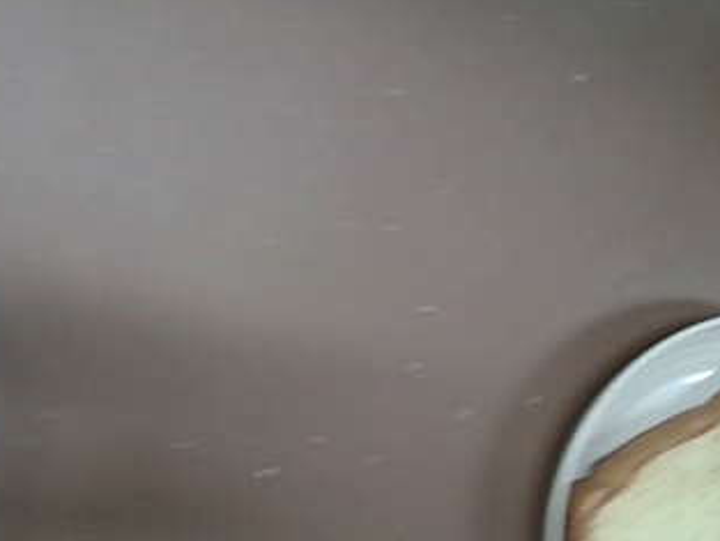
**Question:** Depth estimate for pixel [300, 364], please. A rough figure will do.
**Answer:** 0.40 m.

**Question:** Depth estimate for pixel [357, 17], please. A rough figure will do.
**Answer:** 0.39 m.

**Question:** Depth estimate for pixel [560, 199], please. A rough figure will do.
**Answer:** 0.43 m.

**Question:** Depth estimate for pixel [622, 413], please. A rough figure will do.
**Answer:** 0.44 m.

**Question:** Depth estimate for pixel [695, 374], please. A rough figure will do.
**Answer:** 0.45 m.

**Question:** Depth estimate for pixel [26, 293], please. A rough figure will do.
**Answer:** 0.36 m.

